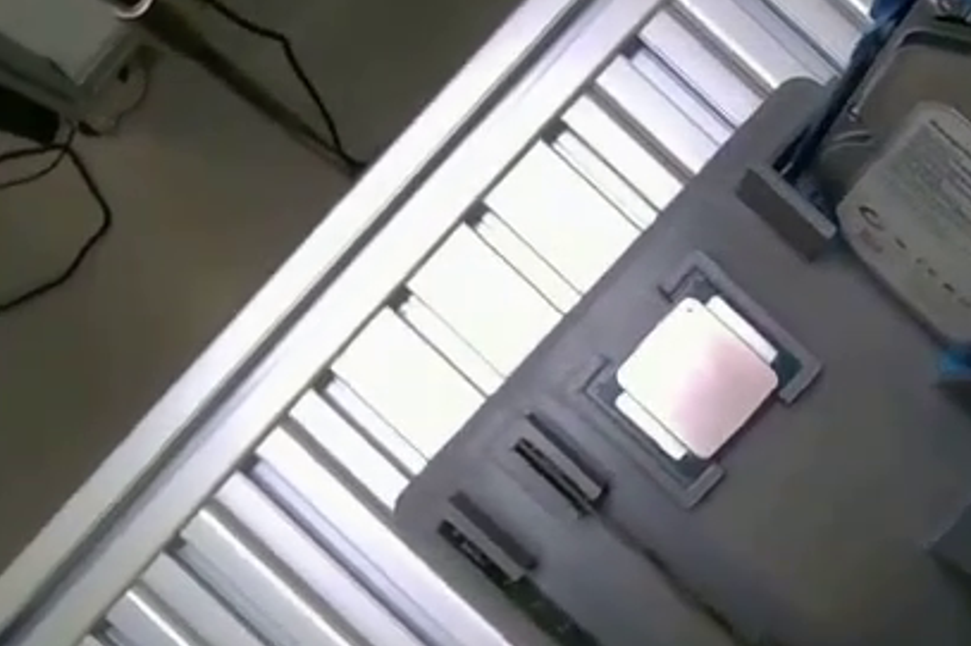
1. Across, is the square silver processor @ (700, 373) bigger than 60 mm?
no
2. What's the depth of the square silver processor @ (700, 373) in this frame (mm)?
305
